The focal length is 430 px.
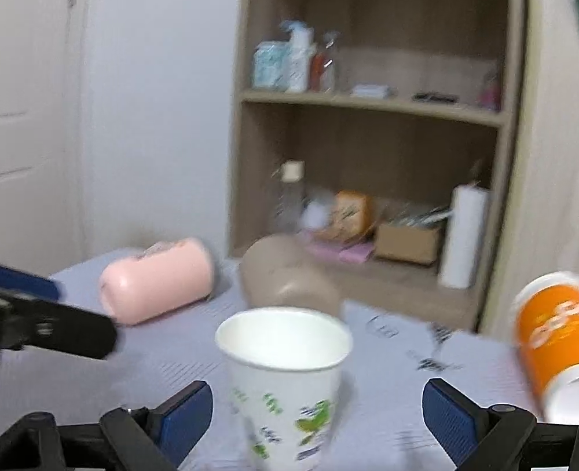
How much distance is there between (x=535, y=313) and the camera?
32.2cm

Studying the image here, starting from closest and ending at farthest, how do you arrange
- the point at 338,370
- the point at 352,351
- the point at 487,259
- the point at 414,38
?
the point at 338,370
the point at 352,351
the point at 487,259
the point at 414,38

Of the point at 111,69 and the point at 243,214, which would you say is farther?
the point at 111,69

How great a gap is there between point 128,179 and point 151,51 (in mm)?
438

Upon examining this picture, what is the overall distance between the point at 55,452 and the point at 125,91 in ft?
4.76

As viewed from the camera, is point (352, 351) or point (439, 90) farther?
point (439, 90)

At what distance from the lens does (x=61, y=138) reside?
1330 millimetres

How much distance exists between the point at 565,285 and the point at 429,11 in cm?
73.5

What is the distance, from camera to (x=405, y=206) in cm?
94.7

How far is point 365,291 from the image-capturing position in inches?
28.73

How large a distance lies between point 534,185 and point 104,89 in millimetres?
1356

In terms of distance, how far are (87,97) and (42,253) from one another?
0.57 metres

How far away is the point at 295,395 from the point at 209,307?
238 millimetres

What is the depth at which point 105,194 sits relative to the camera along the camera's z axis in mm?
1460

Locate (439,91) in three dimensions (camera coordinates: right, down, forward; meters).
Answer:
(0.316, -0.320, 0.857)

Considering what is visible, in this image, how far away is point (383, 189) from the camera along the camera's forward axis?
965 millimetres

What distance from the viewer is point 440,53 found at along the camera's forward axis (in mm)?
836

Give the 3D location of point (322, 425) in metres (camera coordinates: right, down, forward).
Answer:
(0.017, 0.101, 0.214)

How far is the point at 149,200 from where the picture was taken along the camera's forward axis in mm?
1381

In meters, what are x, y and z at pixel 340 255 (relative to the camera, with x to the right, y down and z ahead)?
(0.097, 0.037, 0.825)

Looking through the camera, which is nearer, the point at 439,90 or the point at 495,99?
the point at 495,99

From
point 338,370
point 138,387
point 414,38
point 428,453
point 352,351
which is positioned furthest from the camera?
point 414,38

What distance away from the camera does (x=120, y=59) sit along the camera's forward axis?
1295 mm
